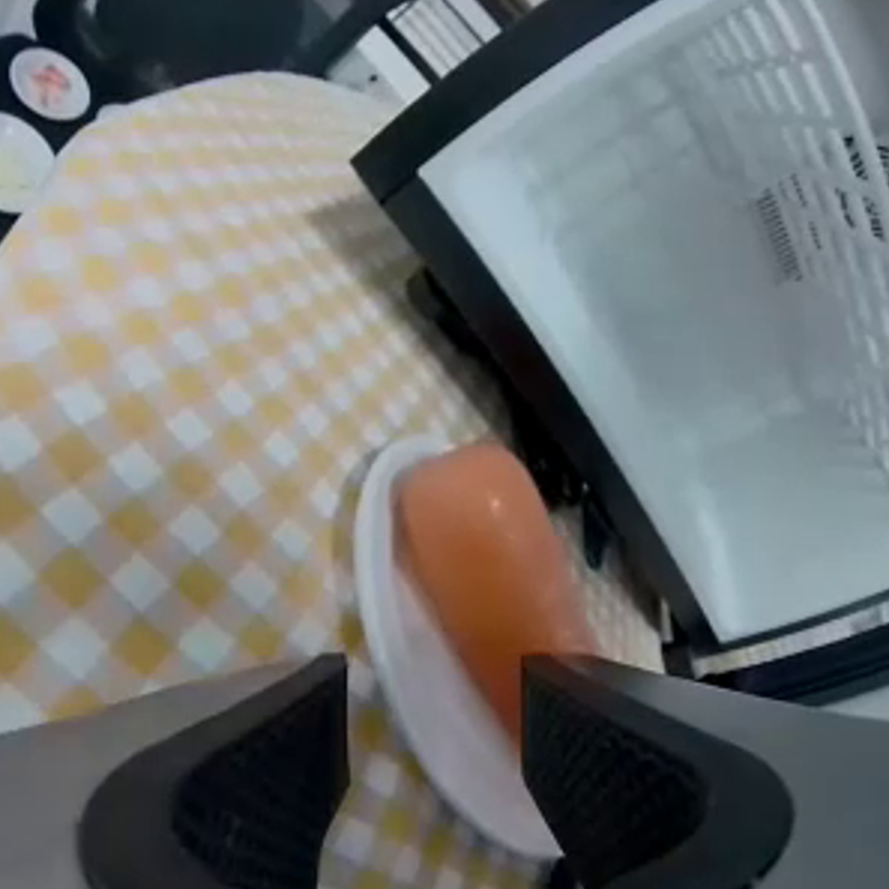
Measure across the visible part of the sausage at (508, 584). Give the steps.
Actual size ≈ 4.7 cm
Endpoints: (437, 622), (570, 553)
Size in the image = √((570 - 437)² + (622 - 553)²) = 150 px
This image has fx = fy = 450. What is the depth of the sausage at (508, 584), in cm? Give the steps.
Depth = focal length · actual size / size in the image = 450 · 4.7 / 150 = 14.1 cm
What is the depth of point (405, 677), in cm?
12.9
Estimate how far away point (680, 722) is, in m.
0.065
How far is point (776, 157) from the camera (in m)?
0.262
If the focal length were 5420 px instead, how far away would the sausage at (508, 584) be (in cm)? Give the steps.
Depth = focal length · actual size / size in the image = 5420 · 4.7 / 150 = 169.8 cm
